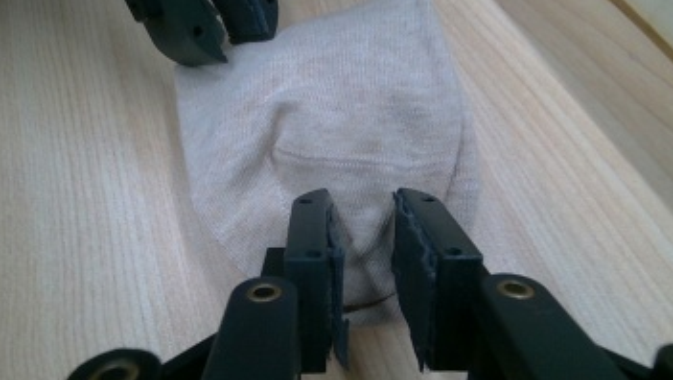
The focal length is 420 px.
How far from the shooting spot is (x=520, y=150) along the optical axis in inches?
5.38

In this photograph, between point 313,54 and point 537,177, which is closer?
point 313,54

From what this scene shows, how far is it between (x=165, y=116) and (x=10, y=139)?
51mm

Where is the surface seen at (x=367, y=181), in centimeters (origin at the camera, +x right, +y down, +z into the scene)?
(0.7, -0.2, 9.5)

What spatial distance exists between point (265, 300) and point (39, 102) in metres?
0.130

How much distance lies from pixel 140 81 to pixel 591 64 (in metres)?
0.162

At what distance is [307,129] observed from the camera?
3.78 inches

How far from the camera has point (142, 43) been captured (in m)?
0.154

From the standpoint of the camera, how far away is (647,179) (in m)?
0.133

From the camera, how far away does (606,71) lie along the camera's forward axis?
15.2cm

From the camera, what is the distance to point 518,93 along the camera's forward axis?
14.7 cm

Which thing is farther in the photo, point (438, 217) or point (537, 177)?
point (537, 177)

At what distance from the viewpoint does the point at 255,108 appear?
0.320ft

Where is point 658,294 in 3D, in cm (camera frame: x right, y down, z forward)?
(9.0, 2.9, 11.7)

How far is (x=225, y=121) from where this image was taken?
9.9 cm

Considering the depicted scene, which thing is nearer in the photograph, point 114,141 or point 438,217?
point 438,217

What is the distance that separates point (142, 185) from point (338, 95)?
7.1 centimetres

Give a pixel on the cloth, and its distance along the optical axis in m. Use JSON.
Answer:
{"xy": [344, 118], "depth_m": 0.097}
